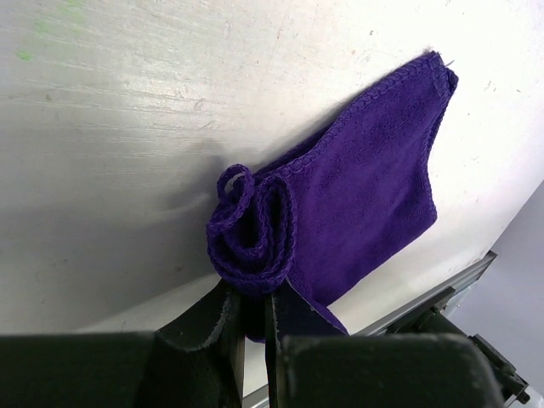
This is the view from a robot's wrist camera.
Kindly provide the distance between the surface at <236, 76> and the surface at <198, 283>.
approximately 0.089 m
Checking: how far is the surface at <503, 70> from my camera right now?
approximately 0.217 m
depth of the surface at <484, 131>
approximately 0.256 m
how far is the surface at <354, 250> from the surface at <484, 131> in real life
approximately 0.148 m
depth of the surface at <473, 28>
approximately 0.166 m
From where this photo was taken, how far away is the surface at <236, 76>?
approximately 0.101 m
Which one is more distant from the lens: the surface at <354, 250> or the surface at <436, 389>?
the surface at <354, 250>
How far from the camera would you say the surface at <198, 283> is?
approximately 0.146 m
